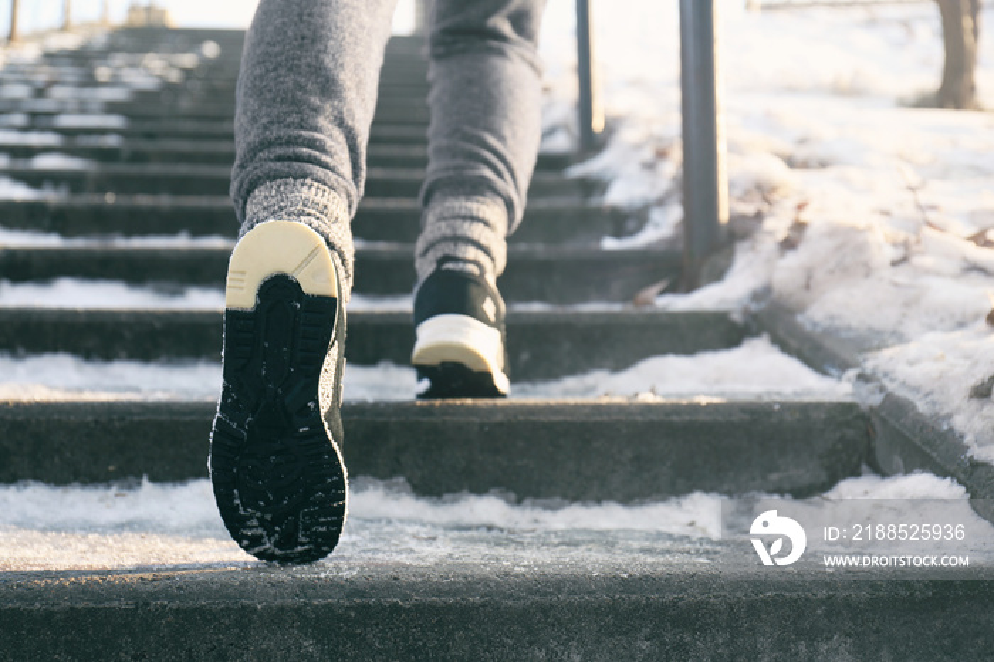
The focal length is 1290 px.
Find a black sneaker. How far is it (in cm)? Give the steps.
Location: (281, 398)
Opposite edges: (281, 222), (281, 560)
Size in pixels = 560 − 222 = 338 px
Physical size ≈ 28.0 cm
Depth = focal length × physical size ÷ size in pixels = 1290 × 28.0 ÷ 338 = 106.9 cm
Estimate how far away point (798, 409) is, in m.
1.296
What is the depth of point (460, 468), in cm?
129.2
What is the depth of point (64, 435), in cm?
127.0
